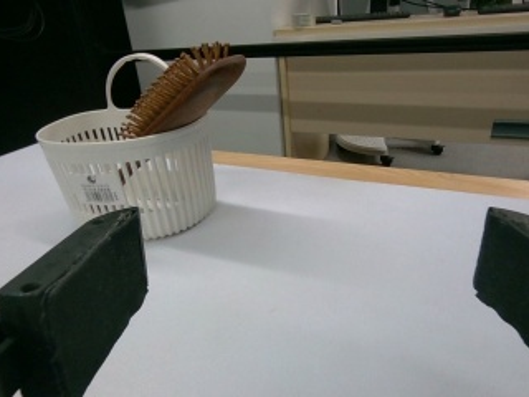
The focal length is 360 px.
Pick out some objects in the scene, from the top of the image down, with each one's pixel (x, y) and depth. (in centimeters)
brown wooden hairbrush: [194, 83], 26.7 cm
white plastic basket: [169, 176], 31.6 cm

